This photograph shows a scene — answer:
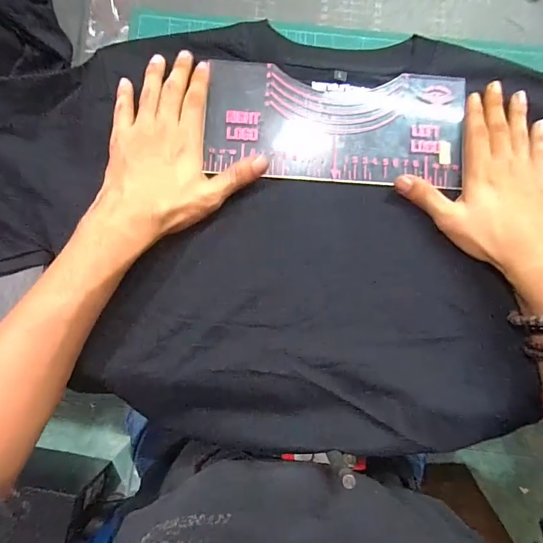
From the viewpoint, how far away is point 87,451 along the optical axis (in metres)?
1.150

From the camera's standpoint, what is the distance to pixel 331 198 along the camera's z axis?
342 millimetres

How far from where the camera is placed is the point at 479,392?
32.1 centimetres

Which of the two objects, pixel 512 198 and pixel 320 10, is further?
pixel 320 10

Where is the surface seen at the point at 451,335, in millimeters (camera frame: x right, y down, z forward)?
(167, 59, 329)

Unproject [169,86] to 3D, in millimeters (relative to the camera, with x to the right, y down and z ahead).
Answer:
(-95, -172, 332)

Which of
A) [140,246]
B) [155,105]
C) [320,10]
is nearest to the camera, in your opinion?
[140,246]

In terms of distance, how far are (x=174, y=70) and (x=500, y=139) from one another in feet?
1.045

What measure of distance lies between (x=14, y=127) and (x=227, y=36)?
0.728 ft

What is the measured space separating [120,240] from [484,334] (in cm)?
32.8

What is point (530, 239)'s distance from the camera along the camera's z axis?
0.300 meters

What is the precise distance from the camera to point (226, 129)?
0.345 m

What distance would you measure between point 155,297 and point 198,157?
13.2 cm

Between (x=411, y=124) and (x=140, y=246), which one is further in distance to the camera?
(x=411, y=124)

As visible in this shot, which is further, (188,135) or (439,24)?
(439,24)

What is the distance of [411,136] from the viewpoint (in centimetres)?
35.5

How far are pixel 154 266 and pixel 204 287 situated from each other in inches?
1.97

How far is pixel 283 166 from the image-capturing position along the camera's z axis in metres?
0.345

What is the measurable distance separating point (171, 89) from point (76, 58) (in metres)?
0.115

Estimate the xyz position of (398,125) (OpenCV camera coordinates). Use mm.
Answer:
(127, -146, 357)

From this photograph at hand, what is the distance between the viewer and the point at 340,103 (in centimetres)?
35.6

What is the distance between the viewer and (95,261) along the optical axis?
275mm

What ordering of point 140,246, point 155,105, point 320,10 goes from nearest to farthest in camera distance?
point 140,246, point 155,105, point 320,10
